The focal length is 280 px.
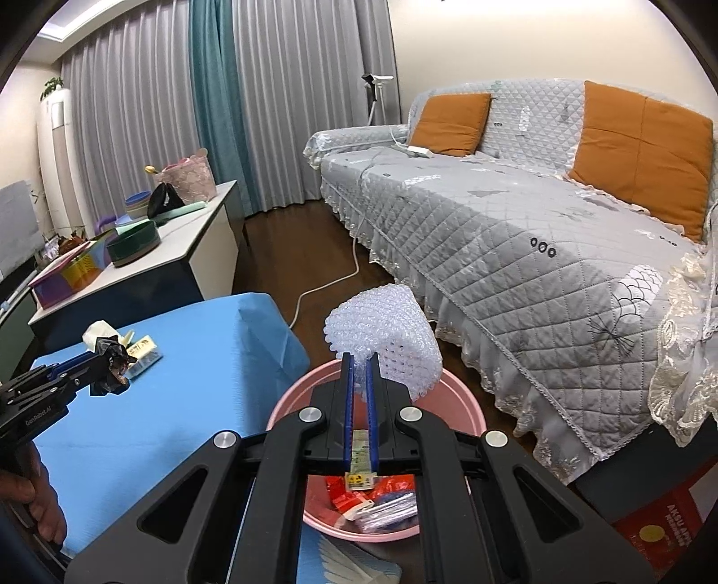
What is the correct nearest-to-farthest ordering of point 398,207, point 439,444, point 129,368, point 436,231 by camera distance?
point 439,444, point 129,368, point 436,231, point 398,207

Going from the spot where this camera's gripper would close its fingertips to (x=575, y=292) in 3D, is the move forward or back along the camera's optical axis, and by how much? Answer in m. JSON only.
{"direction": "forward", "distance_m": 0.152}

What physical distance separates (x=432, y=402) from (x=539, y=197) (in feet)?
1.572

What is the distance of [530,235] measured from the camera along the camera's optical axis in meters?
0.349

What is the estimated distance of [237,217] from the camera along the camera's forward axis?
117.6 cm

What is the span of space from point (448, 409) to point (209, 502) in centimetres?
33.8

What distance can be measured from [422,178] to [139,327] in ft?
2.482

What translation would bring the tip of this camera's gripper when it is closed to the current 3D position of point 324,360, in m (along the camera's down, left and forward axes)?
(0.147, 0.098, 0.631)

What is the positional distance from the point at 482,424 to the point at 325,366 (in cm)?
21.4

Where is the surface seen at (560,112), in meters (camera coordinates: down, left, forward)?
(-0.689, -0.763, 0.659)

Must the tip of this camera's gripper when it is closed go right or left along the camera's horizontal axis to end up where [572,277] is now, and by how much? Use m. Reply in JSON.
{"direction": "right", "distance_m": 0.281}

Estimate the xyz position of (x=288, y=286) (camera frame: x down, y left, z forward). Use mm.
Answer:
(-33, 293, 1117)

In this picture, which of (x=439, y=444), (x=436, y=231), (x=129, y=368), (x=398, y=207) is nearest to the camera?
(x=439, y=444)

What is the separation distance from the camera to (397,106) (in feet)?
6.450

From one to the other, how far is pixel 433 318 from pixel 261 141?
6.482 feet

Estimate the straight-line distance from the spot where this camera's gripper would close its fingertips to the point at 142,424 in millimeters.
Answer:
327

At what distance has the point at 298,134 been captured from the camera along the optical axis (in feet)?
6.265

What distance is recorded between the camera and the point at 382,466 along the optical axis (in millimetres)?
62

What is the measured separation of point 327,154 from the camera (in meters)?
1.579

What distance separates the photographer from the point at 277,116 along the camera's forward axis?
1785mm

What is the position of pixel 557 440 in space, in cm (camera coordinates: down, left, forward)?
(24.9, -33.7, 32.9)

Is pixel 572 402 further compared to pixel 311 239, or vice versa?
pixel 311 239

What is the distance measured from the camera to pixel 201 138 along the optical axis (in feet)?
5.369

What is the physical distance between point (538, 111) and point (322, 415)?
1269mm

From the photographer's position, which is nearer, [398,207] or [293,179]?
[398,207]

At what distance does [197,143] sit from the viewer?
5.464 ft
